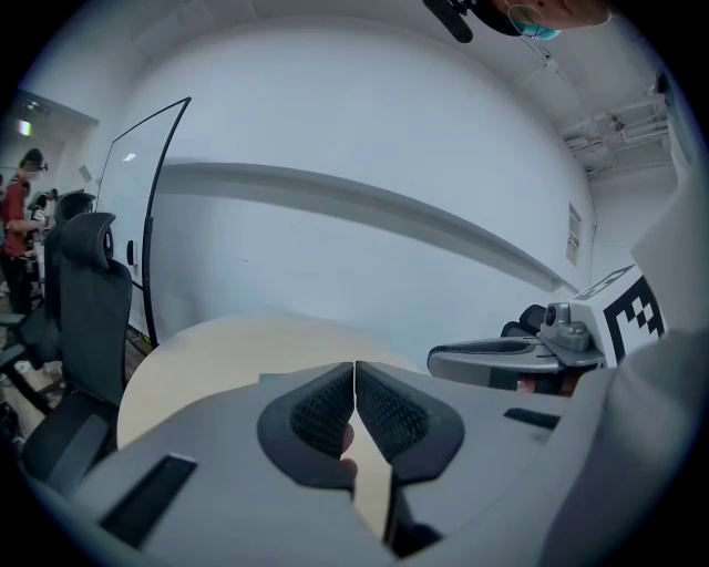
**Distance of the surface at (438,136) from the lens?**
0.690 m

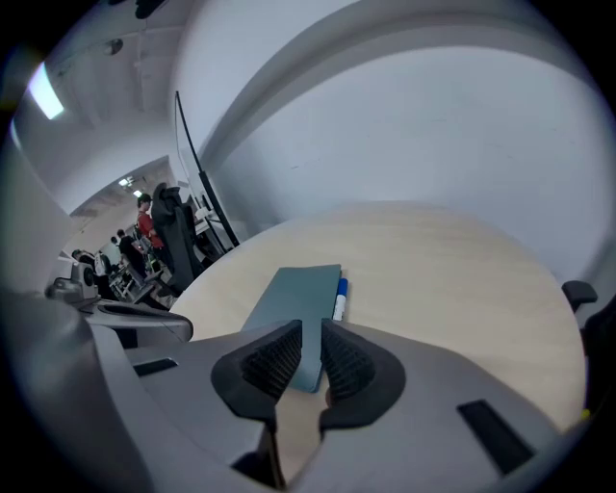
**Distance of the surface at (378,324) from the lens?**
0.177 m

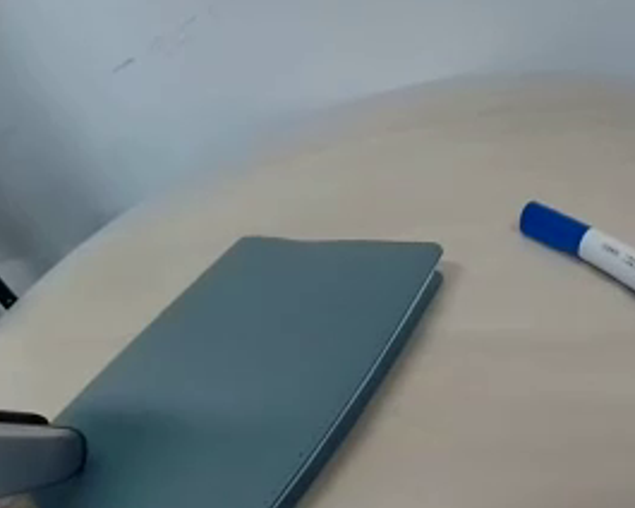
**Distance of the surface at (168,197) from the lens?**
0.551 m

